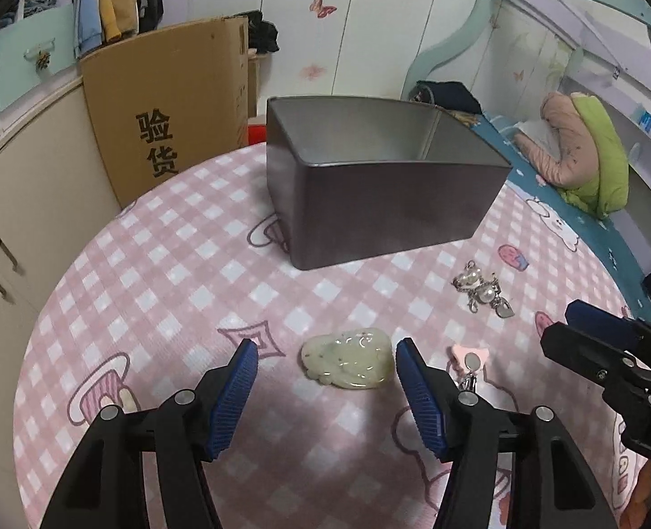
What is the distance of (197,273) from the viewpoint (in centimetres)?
15.0

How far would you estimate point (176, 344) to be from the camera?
12.2cm

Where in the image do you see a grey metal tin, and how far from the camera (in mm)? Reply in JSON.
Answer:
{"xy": [387, 206], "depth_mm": 139}

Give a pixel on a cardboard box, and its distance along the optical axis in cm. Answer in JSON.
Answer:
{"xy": [172, 107], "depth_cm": 56.9}

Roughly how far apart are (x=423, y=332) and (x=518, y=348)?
71 millimetres

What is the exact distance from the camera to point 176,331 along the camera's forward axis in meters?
0.127

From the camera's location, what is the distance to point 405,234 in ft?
0.536

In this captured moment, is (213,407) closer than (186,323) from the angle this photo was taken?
Yes

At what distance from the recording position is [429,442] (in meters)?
0.068

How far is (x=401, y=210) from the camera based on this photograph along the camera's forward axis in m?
0.145

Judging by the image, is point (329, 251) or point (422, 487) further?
point (329, 251)

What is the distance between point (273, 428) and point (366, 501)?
5.4 cm

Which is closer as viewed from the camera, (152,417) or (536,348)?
(152,417)

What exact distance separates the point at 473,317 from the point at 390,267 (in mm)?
61

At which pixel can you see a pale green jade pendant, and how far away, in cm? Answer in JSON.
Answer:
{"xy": [349, 362], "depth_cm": 12.7}

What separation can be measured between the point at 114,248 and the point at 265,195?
0.119m

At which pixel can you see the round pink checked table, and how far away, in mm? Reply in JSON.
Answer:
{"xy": [172, 287], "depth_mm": 142}

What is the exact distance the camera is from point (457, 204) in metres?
0.156

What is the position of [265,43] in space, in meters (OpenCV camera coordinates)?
(-0.247, -0.904, 0.853)

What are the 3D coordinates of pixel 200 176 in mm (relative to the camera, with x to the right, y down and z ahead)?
(-105, -74, 208)

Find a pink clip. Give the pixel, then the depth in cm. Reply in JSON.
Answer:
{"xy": [469, 359], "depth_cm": 12.7}

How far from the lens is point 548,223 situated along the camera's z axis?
237mm
